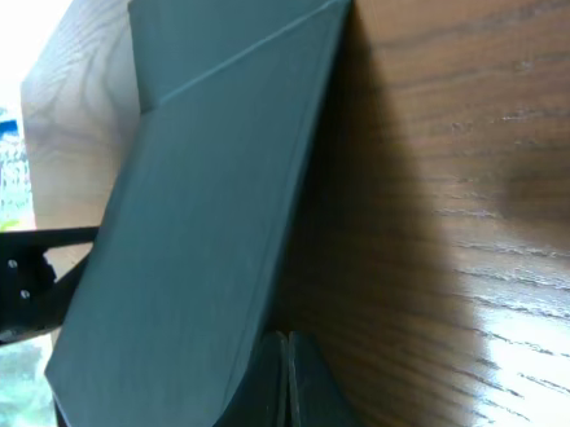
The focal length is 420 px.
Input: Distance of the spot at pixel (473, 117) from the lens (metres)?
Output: 0.110 m
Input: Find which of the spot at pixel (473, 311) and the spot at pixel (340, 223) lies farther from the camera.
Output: The spot at pixel (340, 223)
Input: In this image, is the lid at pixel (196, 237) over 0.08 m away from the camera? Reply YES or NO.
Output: YES
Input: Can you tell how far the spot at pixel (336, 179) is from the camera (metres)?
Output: 0.153 m
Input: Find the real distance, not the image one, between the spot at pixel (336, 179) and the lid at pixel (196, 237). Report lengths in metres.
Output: 0.059 m
